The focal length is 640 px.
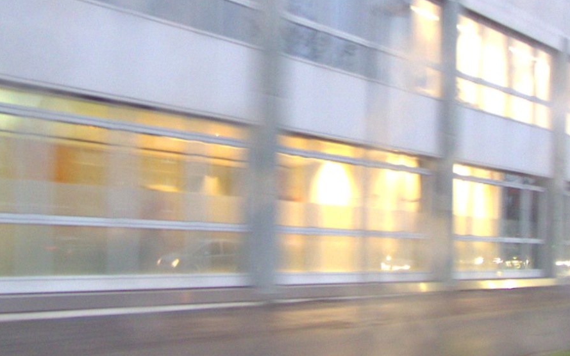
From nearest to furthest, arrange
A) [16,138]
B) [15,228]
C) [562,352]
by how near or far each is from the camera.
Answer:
1. [562,352]
2. [15,228]
3. [16,138]

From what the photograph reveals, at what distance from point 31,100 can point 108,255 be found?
3.29 meters

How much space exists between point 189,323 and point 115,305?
1475 millimetres

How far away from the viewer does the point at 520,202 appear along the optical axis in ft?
63.3

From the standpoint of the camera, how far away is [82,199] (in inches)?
369

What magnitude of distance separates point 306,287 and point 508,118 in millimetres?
8094

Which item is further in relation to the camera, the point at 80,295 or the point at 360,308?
the point at 360,308

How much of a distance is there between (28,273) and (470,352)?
19.5 ft

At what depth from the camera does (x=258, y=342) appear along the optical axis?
708 centimetres

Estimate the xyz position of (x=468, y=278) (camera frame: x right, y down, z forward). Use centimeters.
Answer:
(440, 234, 1518)

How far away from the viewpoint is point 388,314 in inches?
394

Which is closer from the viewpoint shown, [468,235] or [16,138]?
[16,138]

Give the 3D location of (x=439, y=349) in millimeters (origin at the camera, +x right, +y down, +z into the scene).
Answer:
(1716, 1834, 6936)

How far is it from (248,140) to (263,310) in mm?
3037

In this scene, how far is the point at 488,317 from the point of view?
32.0ft

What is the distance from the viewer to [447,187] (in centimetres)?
1462

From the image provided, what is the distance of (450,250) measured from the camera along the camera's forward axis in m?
14.5

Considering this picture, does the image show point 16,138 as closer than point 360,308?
No

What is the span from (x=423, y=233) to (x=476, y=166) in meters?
2.60

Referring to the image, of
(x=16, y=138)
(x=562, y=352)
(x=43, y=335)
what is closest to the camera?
(x=562, y=352)

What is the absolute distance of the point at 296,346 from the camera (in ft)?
21.8

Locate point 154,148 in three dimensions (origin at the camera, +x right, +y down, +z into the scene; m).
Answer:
(-3.28, -0.69, 16.11)

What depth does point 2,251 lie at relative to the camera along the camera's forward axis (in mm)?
8562
